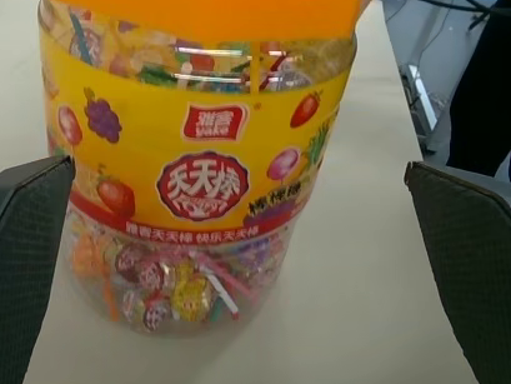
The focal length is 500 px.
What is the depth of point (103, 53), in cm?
15.2
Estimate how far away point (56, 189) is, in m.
0.093
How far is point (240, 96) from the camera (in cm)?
15.0
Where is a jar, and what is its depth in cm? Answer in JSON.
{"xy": [199, 90], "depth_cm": 14.8}
